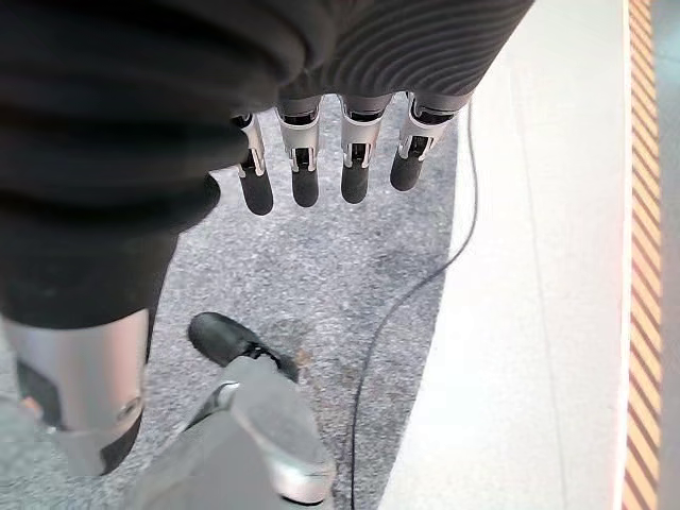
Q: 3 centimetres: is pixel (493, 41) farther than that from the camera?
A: yes
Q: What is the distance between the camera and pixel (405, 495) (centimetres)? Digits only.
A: 54.2
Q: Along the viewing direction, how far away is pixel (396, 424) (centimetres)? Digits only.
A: 56.2
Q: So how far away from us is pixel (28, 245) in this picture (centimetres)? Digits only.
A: 5.1
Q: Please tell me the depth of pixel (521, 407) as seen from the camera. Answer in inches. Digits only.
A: 23.9
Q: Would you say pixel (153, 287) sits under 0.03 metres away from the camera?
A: no
